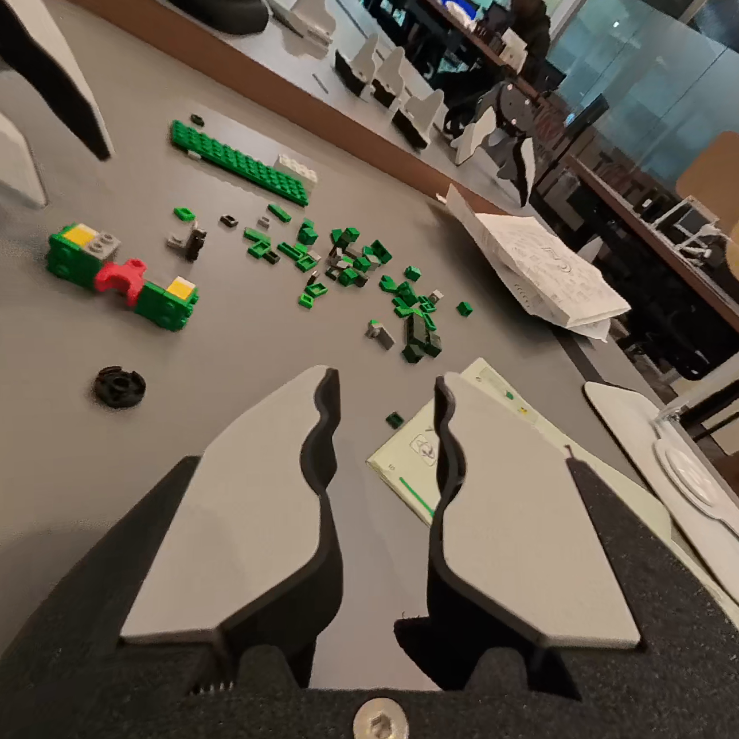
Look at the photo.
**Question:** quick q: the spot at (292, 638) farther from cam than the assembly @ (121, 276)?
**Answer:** nope

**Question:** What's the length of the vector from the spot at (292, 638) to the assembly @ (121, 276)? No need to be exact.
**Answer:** 172 millimeters

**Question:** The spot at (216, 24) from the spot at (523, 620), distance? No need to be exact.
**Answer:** 511 millimeters

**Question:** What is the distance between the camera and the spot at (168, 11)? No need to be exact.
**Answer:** 394 millimeters

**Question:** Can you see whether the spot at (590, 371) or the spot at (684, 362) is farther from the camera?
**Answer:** the spot at (684, 362)

